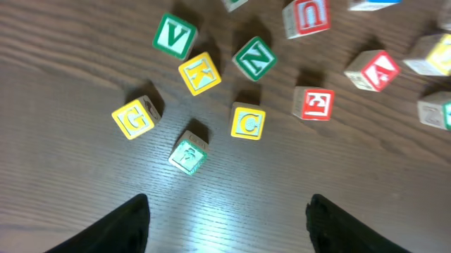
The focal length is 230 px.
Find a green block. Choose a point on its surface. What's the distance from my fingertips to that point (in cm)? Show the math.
Where the fingertips would meet: pixel (224, 207), depth ≈ 9.5 cm
Green block: pixel (176, 35), depth ≈ 19.8 cm
Forward = object depth − fingertip depth = 19.8 − 9.5 = 10.3 cm
Right of the fingertips ≈ -4.3 cm
Down from the fingertips ≈ -11.3 cm
Straight-line distance = √(forward² + right² + down²) = √(10.3² + (-4.3)² + (-11.3)²) = 15.9 cm
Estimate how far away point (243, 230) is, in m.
0.29
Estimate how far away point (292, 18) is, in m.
0.21
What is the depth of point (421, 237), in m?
0.31
